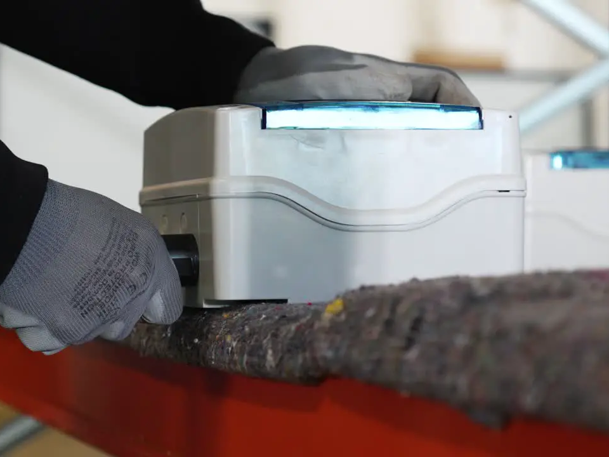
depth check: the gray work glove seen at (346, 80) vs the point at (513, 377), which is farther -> The gray work glove seen at (346, 80)
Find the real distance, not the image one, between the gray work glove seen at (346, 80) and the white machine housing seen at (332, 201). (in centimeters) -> 10.4 centimetres
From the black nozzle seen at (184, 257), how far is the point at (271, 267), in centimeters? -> 6.8 centimetres
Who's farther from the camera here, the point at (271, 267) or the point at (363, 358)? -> The point at (271, 267)
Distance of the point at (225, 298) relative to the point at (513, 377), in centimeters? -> 34.7 centimetres
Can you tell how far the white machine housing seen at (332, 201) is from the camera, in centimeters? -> 94.9 centimetres
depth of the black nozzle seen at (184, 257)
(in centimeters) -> 96.7 centimetres
